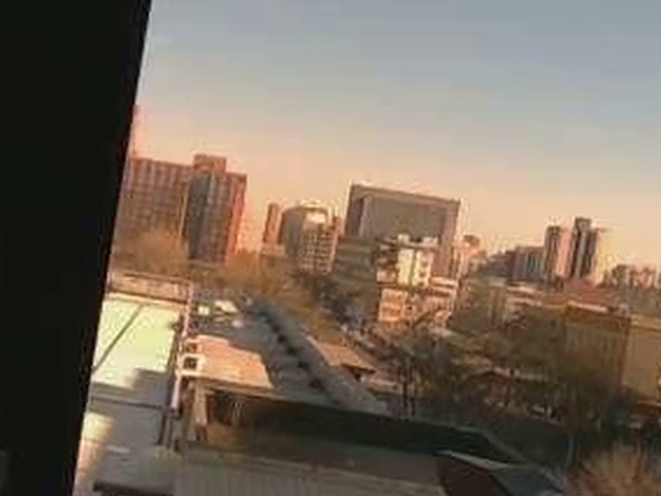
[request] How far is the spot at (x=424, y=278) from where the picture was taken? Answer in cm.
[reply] Close to 104.0 centimeters.
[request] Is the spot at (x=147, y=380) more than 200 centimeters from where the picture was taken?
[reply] No
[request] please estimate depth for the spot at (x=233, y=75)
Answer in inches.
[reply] Close to 39.4 inches.
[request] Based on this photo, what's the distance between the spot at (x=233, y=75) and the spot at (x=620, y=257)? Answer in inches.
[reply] About 18.4 inches apart.
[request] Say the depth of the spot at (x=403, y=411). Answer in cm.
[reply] It's 104.3 centimeters away.
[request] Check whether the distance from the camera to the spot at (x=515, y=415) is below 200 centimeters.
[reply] Yes
